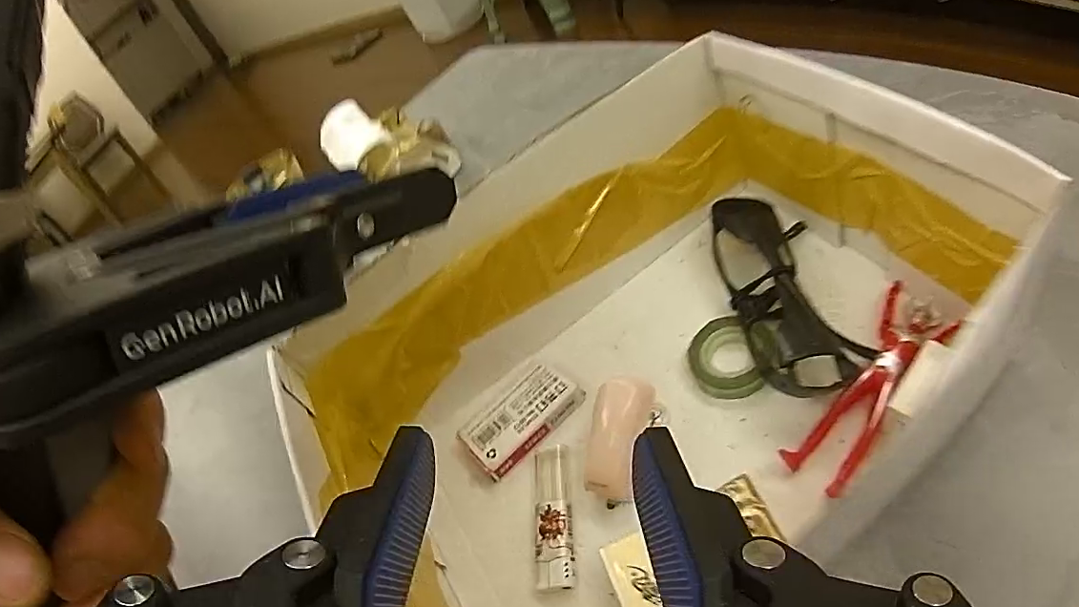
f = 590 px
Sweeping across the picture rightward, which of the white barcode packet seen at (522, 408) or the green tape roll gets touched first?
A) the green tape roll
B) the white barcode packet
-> B
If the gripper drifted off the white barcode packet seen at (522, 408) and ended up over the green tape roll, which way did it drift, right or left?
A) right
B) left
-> A
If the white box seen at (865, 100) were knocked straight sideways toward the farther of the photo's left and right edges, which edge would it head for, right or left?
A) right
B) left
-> B
